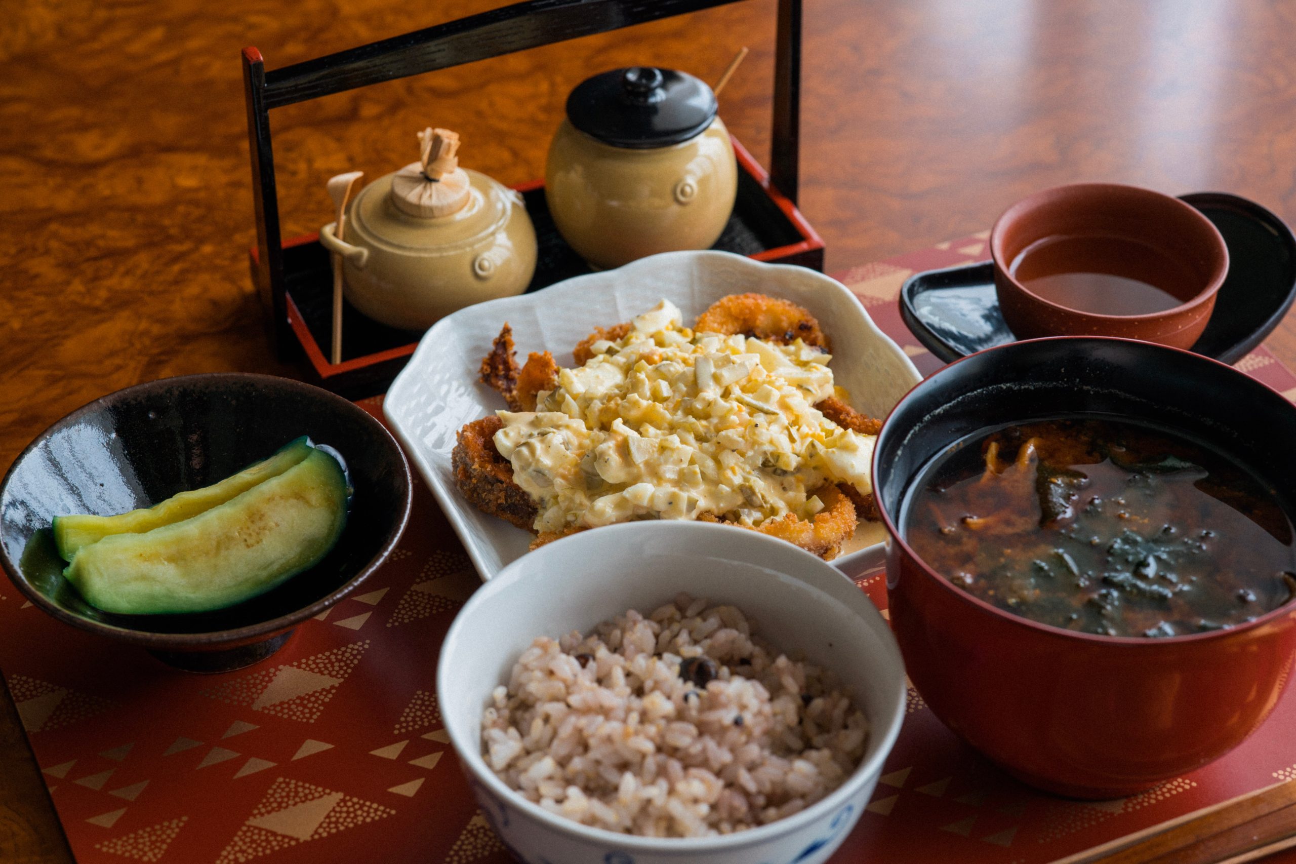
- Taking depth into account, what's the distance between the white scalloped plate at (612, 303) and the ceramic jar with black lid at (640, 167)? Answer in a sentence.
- The Euclidean distance from the white scalloped plate at (612, 303) to the ceramic jar with black lid at (640, 167) measures 53 mm.
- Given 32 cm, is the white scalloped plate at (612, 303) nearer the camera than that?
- nope
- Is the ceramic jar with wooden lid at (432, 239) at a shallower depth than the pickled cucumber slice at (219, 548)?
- nope
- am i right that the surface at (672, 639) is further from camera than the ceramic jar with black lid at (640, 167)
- nope
